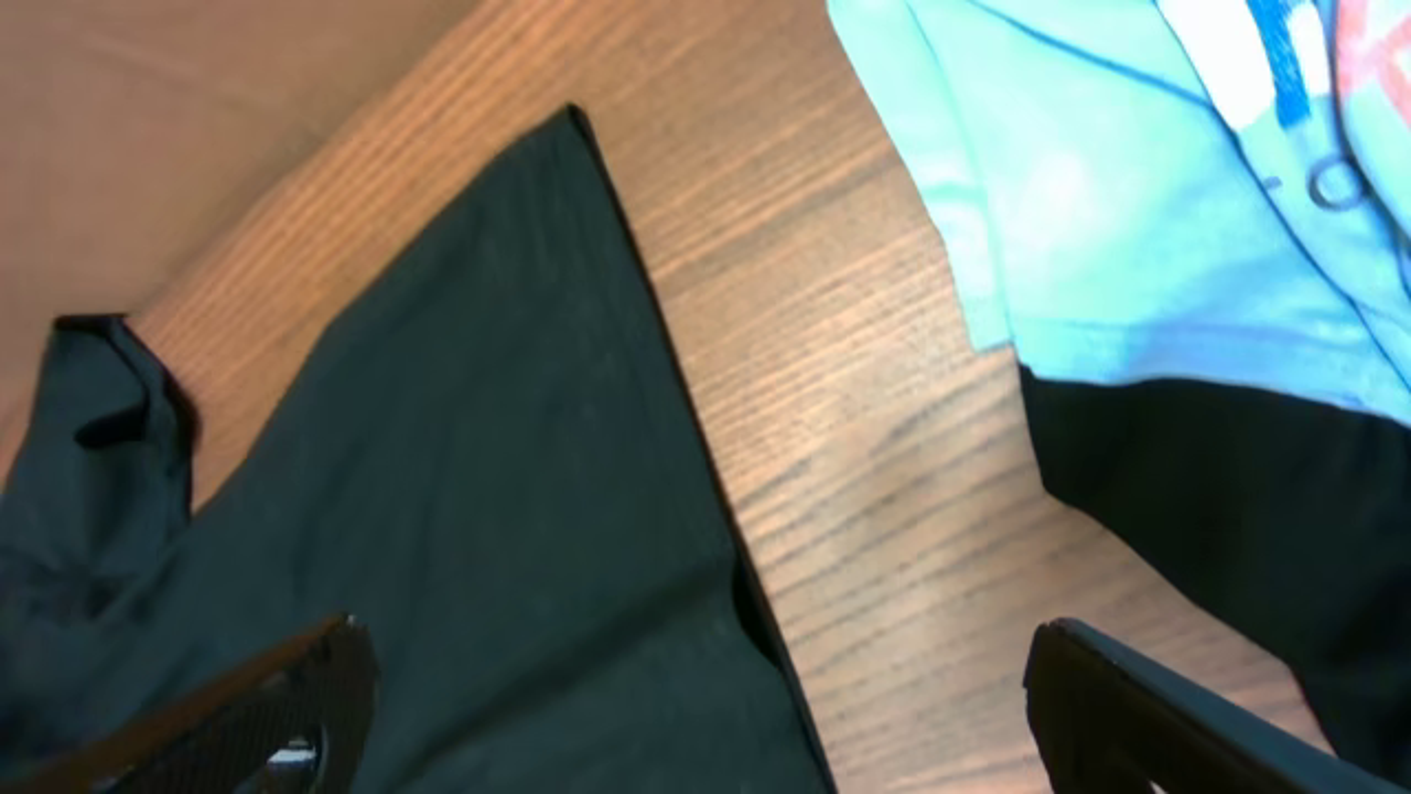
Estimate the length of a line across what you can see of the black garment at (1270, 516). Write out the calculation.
Real size ≈ 6.6 cm
Edges: (1196, 599), (1363, 415)
Size in the image = √((1363 - 1196)² + (599 - 415)²) = 248 px
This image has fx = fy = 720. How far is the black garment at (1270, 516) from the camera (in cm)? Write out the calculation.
Distance = focal length · real size / size in the image = 720 · 6.6 / 248 = 19.2 cm
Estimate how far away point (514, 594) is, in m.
0.323
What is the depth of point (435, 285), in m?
0.342
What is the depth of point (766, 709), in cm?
27.6
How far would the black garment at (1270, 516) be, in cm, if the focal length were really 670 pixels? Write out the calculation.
Distance = focal length · real size / size in the image = 670 · 6.6 / 248 = 17.8 cm
